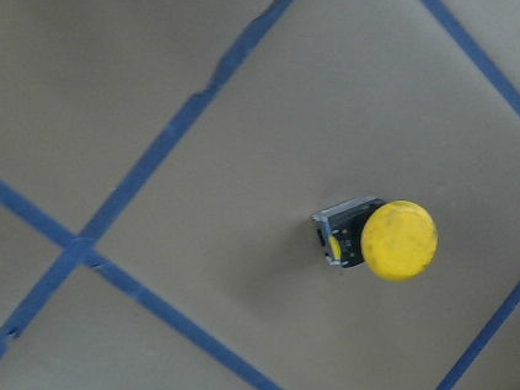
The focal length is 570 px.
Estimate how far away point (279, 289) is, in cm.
33.8
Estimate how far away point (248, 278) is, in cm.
33.1
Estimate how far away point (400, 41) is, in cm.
33.3
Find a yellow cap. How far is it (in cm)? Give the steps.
Position in the image: (400, 233)
Edges: (399, 201), (399, 279)
Span in pixels = 279 - 201 = 78 px
Real span: about 3.8 cm
Depth = focal length * real span / span in pixels = 570 * 3.8 / 78 = 27.8 cm
